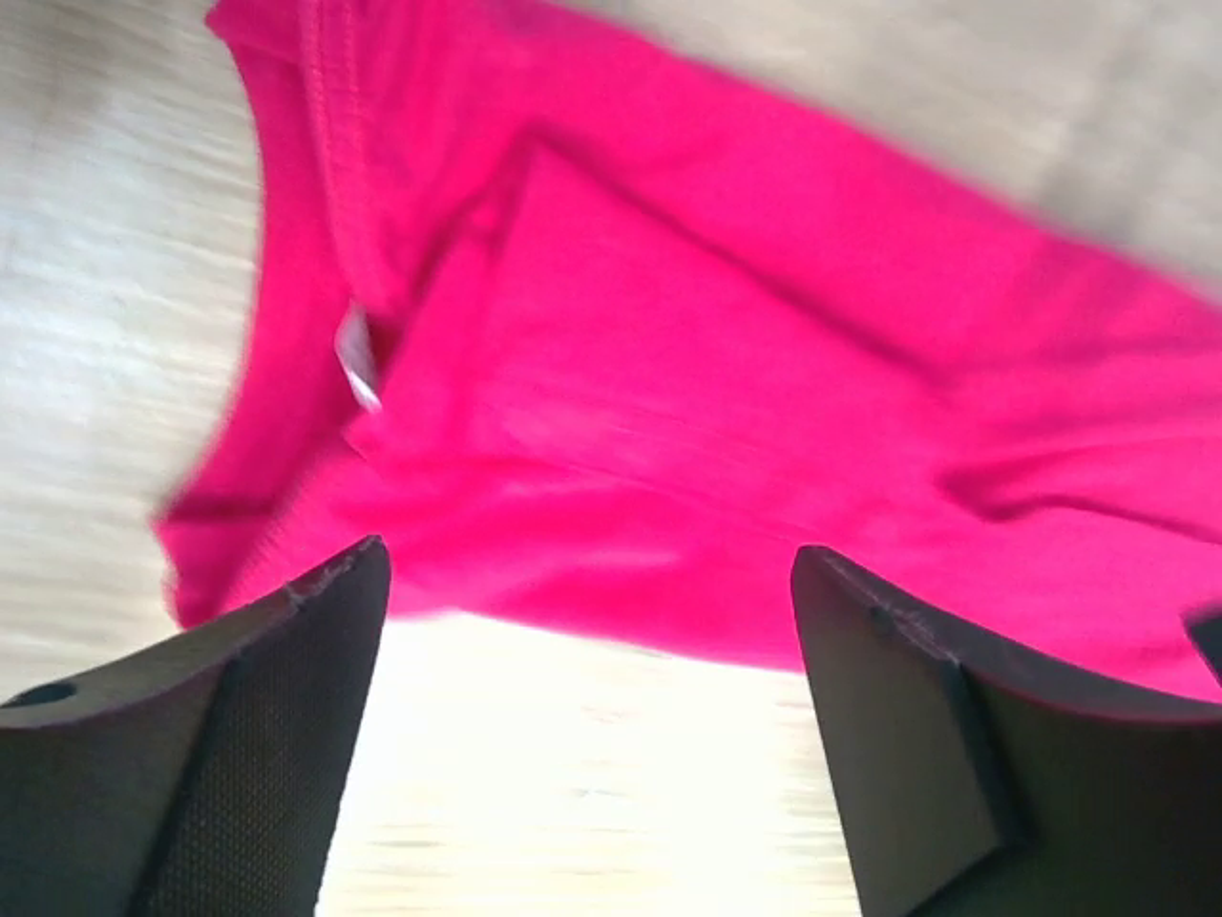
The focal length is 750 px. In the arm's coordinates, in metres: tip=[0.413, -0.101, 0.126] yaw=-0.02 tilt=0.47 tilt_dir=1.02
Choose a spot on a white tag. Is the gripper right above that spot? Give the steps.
White tag: at (354, 352)
Where the gripper would land: (524, 388)
Gap right in the image ~ -0.048 m
Gap up in the image ~ 0.014 m
Image right, in the arm's axes = (cos(yaw), sin(yaw)) = (cos(-0.02), sin(-0.02)) = (1.000, -0.020)
Image up, in the arm's axes = (-sin(yaw), cos(yaw)) = (0.020, 1.000)
Move = gap right * image right + gap up * image up = -0.048 * (1.000, -0.020) + 0.014 * (0.020, 1.000) = (-0.048, 0.015) m
Target = tip + move = (0.413, -0.101) + (-0.048, 0.015) = (0.365, -0.086) m
Distance to move = sqrt((-0.048)**2 + 0.015**2) = 0.050 m
Lined up (within 0.02 m)? 0.050 >= 0.02, so no
